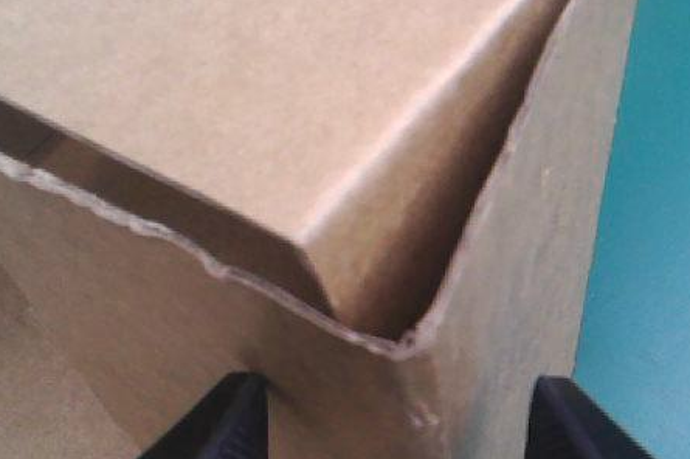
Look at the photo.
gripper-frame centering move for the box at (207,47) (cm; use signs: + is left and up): 2.7, 5.9
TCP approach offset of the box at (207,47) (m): 0.006
